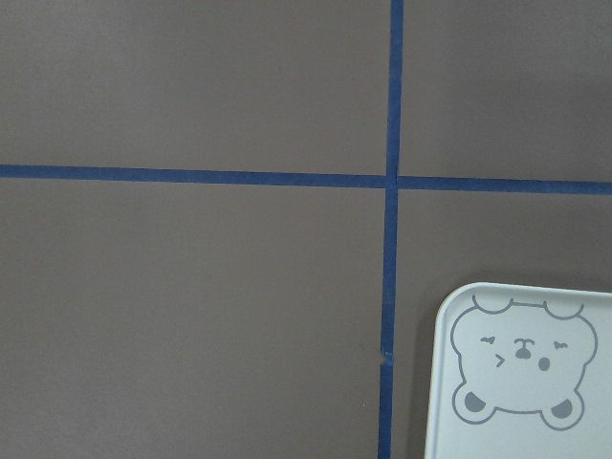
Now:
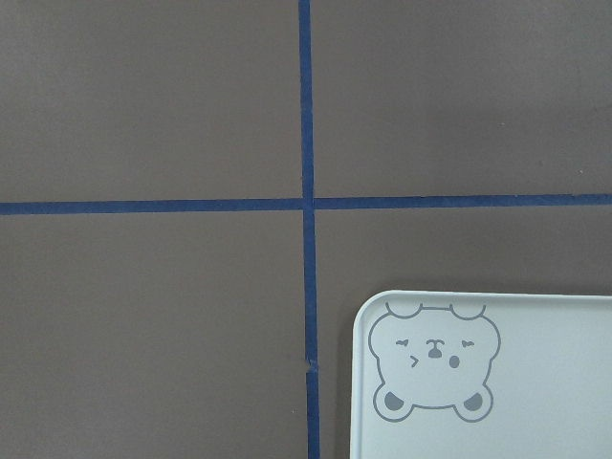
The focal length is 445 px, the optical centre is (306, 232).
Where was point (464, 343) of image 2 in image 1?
[556, 345]
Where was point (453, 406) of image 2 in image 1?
[540, 412]
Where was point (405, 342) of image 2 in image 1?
[491, 340]
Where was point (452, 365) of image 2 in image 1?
[542, 368]
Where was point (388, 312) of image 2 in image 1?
[475, 305]
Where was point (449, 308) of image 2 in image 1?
[543, 305]
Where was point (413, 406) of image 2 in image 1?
[495, 409]
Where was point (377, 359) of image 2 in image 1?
[459, 355]
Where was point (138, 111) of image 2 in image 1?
[212, 73]
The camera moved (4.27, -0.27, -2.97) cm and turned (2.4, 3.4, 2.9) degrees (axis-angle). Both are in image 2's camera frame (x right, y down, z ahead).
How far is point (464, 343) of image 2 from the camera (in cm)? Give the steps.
Match in image 1: (556, 345)
Lens distortion: small
Corrected for the turn = (556, 345) rotated by (-2.4, -3.4, -2.9) degrees = (530, 349)
Disparity in x = 530 − 464 = 66 px
Pixels from centre = 530 − 306 = 224 px
Depth = (focal length × move right − pixels from centre × move ahead) ÷ disparity = (445 × 4.27 − 224 × (-2.97)) ÷ 66 = (1900.15 − (-665.28)) ÷ 66 = 2565.43 ÷ 66 = 38.9 cm
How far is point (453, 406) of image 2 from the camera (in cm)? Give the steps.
Match in image 1: (540, 412)
Lens distortion: small
Corrected for the turn = (540, 412) rotated by (-2.4, -3.4, -2.9) degrees = (520, 417)
Disparity in x = 520 − 453 = 67 px
Pixels from centre = 520 − 306 = 214 px
Depth = (focal length × move right − pixels from centre × move ahead) ÷ disparity = (445 × 4.27 − 214 × (-2.97)) ÷ 67 = (1900.15 − (-635.58)) ÷ 67 = 2535.73 ÷ 67 = 37.8 cm
